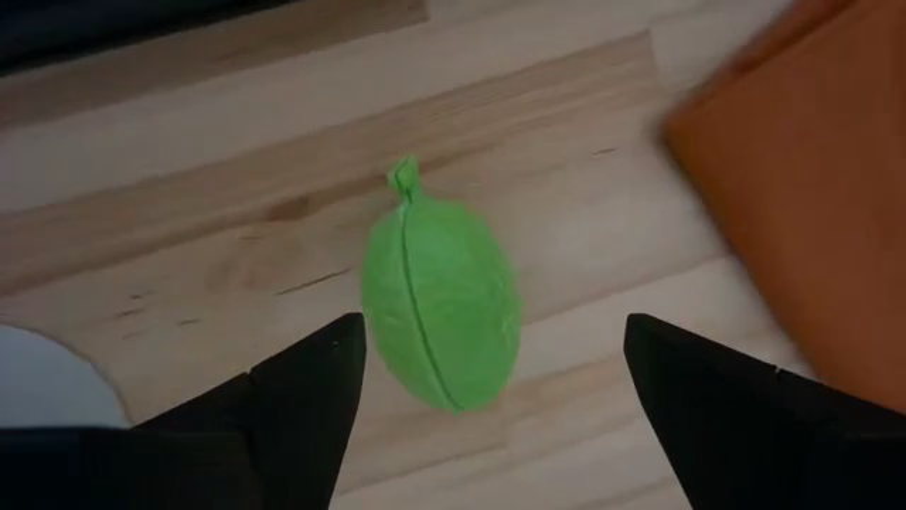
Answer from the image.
(1) Looking at this photo, what's the depth of the light green toy fruit?
Solution: 13.3 centimetres
(2) The light green toy fruit: how long?
Solution: 8.5 centimetres
(3) What's the actual width across the light green toy fruit?
Solution: 4.6 centimetres
